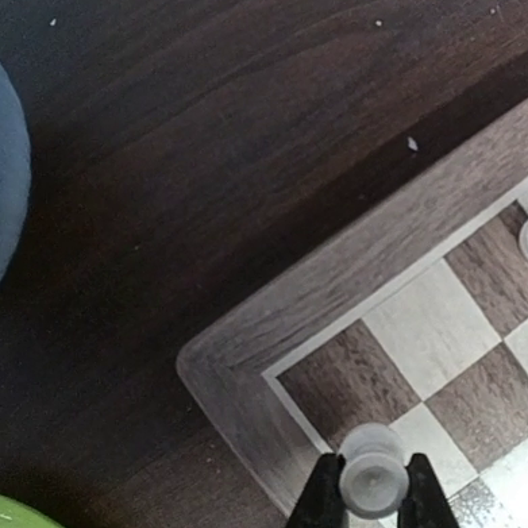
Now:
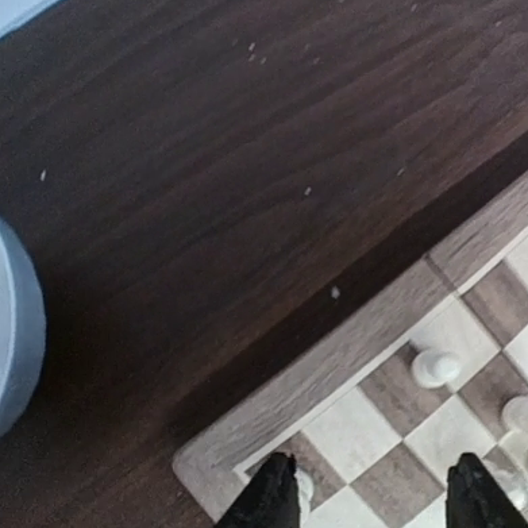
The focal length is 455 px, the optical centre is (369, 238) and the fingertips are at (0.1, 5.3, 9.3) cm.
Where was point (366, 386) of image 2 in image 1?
[456, 260]
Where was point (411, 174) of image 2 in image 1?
[505, 16]
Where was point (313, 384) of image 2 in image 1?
[383, 252]
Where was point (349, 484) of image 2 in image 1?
[424, 401]
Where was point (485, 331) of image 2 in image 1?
out of view
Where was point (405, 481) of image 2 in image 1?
[501, 400]
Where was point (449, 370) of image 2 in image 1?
out of view
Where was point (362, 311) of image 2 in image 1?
[454, 155]
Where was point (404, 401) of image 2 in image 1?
[506, 285]
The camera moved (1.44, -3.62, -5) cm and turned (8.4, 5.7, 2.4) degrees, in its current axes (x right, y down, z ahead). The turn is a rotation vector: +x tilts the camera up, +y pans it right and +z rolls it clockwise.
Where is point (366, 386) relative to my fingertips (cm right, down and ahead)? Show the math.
Match in image 1: (456, 260)
Lens distortion: too large to triangulate
Depth ≈ 18.0 cm
Right of the camera ≈ -0.1 cm
Down from the camera ≈ 6.1 cm
Offset = (right, down, depth) - fingertips = (-0.1, 6.1, 18.0) - (0.1, 5.3, 9.3) = (-0.2, 0.8, 8.7) cm
Would the fingertips close on that exact spot? no
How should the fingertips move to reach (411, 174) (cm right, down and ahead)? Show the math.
Match in image 1: (505, 16)
Lens distortion: too large to triangulate
Depth ≈ 23.9 cm
Right of the camera = (x - centre x) * depth / focal length = (411 - 369) * 23.9 / 455 = 2.2 cm
Down from the camera = (y - centre y) * depth / focal length = (174 - 238) * 23.9 / 455 = -3.4 cm
Offset = (right, down, depth) - fingertips = (2.2, -3.4, 23.9) - (0.1, 5.3, 9.3) = (2.1, -8.7, 14.6) cm
Would the fingertips close on that exact spot? no
